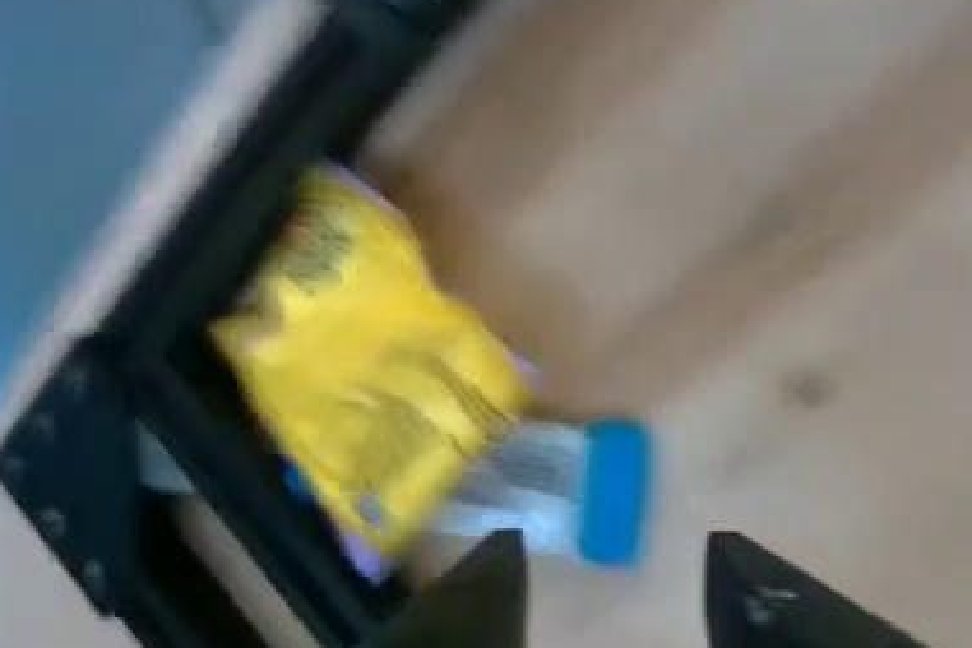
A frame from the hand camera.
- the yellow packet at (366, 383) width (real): 7.6 cm
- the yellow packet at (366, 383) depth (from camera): 19.4 cm
